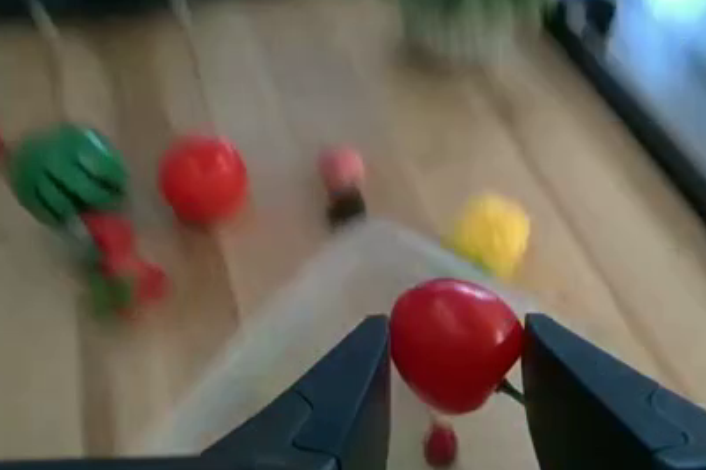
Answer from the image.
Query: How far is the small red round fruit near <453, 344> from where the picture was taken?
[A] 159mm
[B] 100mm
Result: [B]
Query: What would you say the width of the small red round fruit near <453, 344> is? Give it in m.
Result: 0.024m.
